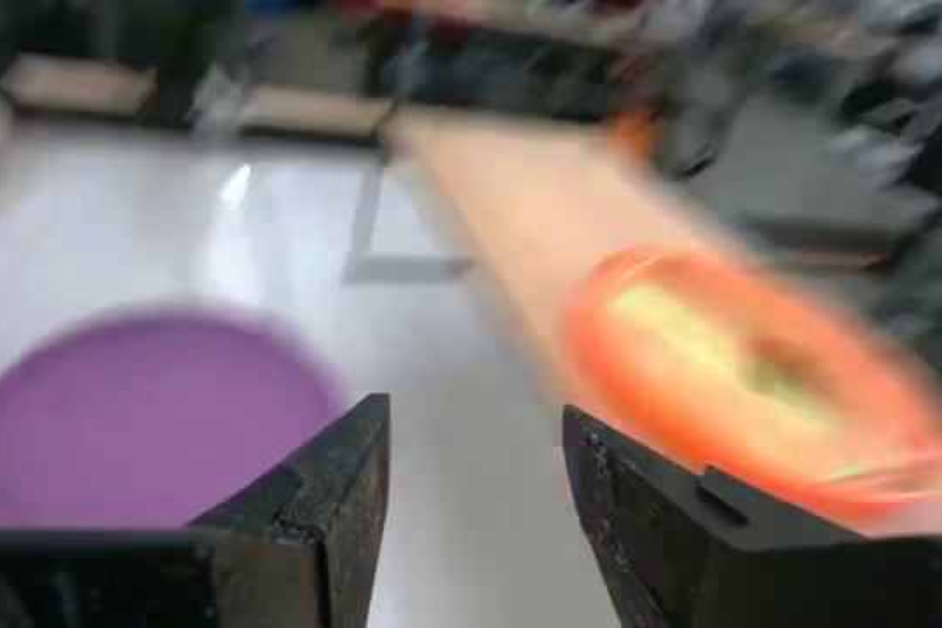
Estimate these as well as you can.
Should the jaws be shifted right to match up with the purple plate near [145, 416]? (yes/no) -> no
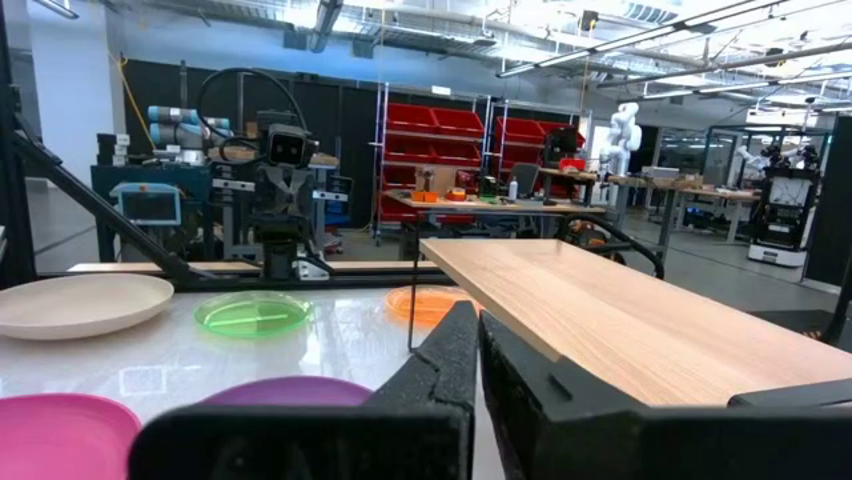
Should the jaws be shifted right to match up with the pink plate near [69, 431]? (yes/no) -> no
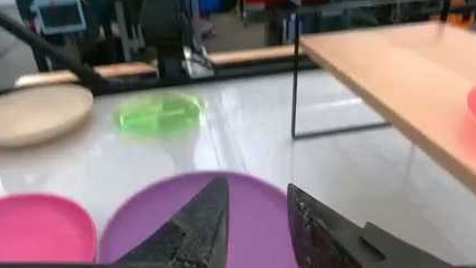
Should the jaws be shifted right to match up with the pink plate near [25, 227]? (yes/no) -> no
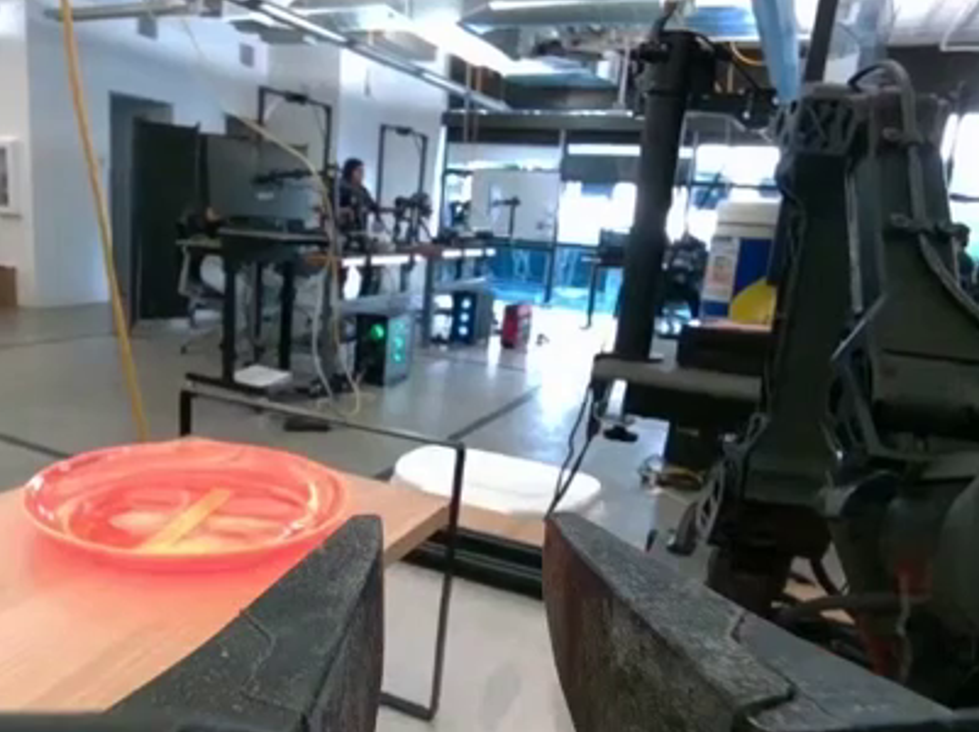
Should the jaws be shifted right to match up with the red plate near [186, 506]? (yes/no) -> no
